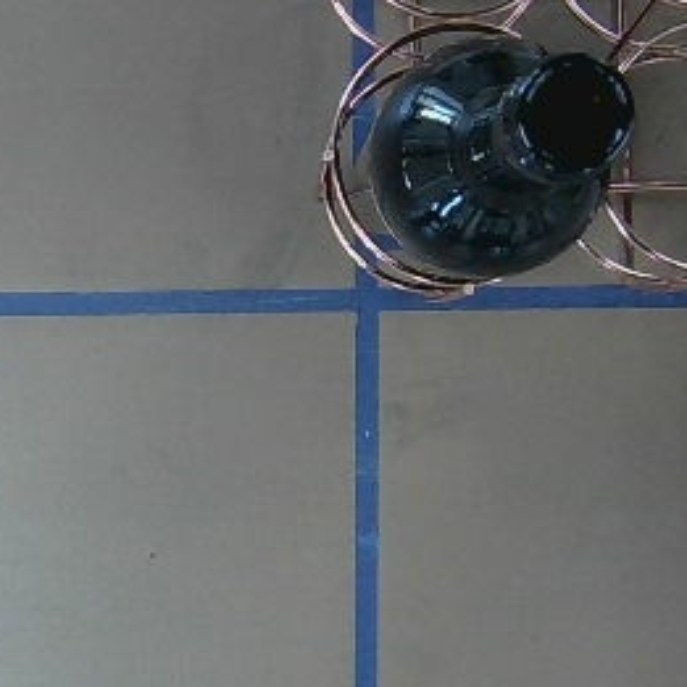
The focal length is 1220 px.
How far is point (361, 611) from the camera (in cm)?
52.7
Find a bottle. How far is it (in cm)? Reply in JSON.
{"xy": [498, 138], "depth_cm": 28.3}
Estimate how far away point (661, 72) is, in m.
0.51
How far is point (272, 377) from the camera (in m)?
0.52
